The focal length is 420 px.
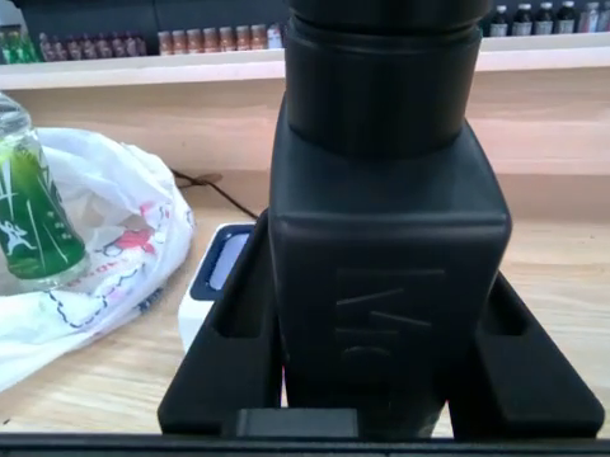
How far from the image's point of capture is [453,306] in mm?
67

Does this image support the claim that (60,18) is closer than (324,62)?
No

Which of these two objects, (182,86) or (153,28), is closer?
(182,86)

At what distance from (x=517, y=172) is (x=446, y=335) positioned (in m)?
0.560

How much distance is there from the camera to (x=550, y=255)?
404 mm

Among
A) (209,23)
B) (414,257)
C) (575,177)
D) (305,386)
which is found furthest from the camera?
(209,23)

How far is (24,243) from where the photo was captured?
40.8 cm

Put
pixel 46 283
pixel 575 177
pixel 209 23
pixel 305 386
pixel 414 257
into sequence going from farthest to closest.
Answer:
pixel 209 23, pixel 575 177, pixel 46 283, pixel 305 386, pixel 414 257

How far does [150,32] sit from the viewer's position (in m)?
2.076

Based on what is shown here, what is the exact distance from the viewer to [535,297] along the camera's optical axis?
35.8cm

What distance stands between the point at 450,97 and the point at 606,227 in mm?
485

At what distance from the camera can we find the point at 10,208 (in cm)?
39.2

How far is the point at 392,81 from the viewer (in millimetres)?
60

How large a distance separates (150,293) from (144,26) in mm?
2092

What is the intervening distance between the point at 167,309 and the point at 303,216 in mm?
363

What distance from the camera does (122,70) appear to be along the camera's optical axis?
0.526m

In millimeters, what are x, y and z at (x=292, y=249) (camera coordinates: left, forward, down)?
(2, 61, 3)

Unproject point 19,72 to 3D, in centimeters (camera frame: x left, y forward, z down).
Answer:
(39.1, 58.5, -21.4)

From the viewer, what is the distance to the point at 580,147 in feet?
1.699

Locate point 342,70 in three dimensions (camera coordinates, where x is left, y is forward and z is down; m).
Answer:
(-0.006, 0.061, -0.023)

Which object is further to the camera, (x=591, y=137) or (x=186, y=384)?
(x=591, y=137)

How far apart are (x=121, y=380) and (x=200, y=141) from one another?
1.414 feet
